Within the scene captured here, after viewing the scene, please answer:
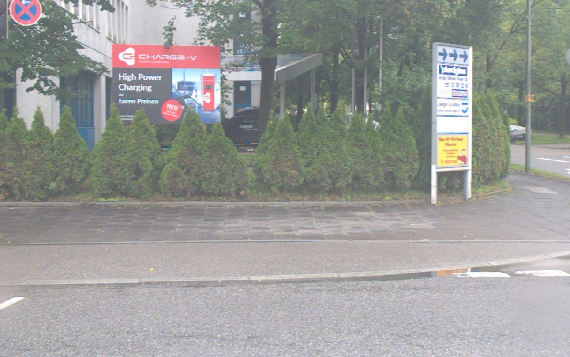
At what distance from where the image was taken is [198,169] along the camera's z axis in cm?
1251

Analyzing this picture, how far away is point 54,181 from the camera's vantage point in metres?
12.4

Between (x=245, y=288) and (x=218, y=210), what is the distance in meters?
4.76

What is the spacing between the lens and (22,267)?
8.26 metres

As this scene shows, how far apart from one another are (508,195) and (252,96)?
2282 cm

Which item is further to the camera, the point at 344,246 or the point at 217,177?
the point at 217,177

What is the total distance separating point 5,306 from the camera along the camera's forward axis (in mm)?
6722

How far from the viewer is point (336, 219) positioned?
11.3m

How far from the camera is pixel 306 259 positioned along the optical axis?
339 inches

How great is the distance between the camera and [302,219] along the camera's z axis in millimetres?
11328

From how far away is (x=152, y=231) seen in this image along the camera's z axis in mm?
10239

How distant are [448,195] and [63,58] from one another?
781 centimetres

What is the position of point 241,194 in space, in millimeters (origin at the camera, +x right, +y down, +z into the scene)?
(-777, 273, 12741)

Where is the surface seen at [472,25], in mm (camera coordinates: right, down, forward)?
(5163, -4000, 19307)

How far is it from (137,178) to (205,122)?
67.5 inches

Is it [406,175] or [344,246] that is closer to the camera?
[344,246]

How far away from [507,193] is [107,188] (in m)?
7.96

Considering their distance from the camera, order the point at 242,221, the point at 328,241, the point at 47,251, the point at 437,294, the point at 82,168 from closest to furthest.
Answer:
the point at 437,294, the point at 47,251, the point at 328,241, the point at 242,221, the point at 82,168

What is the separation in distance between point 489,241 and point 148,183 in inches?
232

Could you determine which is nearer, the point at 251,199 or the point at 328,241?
the point at 328,241

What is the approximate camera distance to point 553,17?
84.4 ft

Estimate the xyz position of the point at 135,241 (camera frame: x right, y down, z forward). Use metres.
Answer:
(-2.00, 0.80, 9.65)

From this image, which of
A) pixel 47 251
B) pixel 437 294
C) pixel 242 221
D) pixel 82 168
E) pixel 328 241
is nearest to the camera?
pixel 437 294
